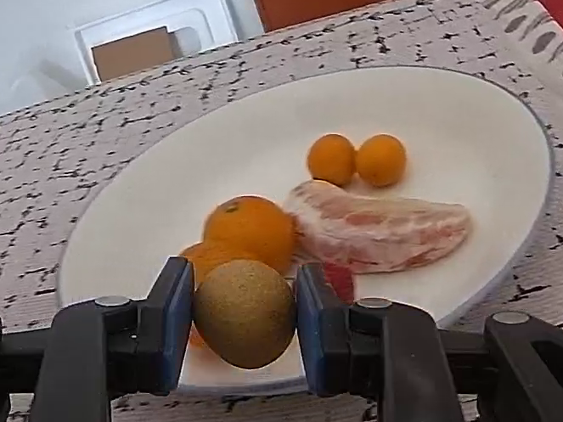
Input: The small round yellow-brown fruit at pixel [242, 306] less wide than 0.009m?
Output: no
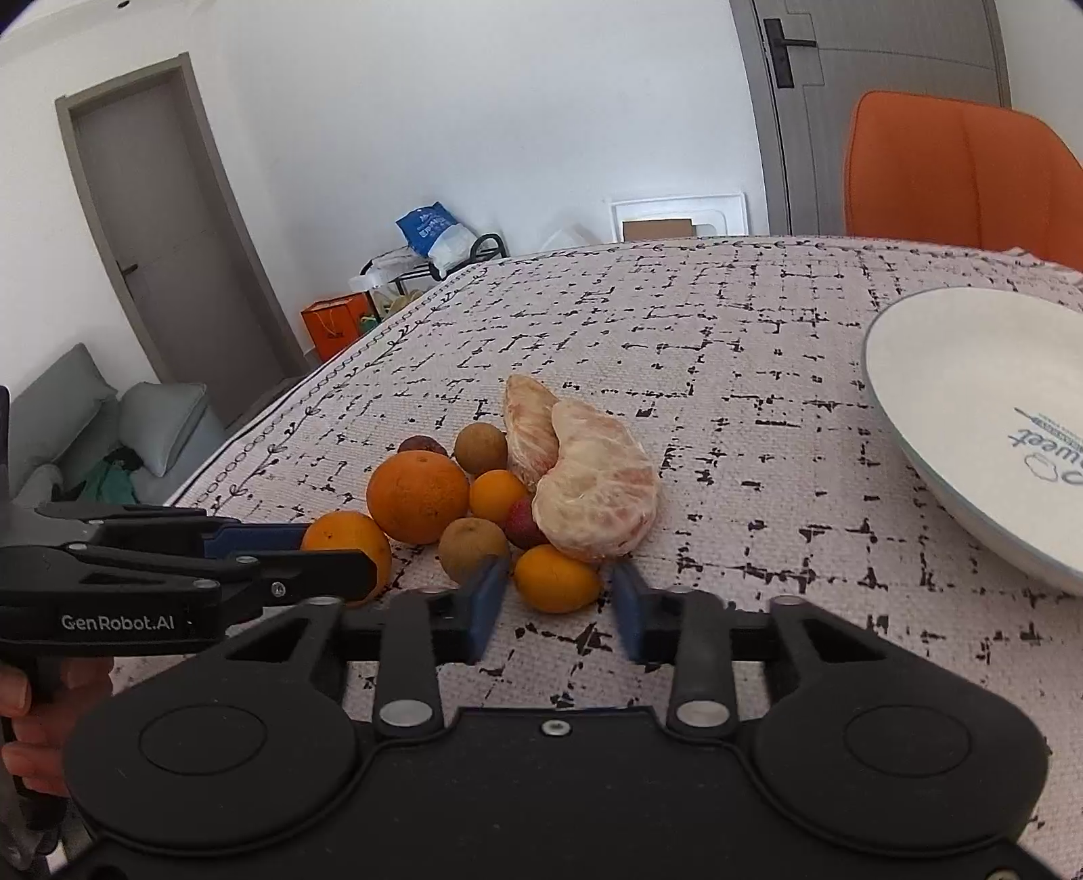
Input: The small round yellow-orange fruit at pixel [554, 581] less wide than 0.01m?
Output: no
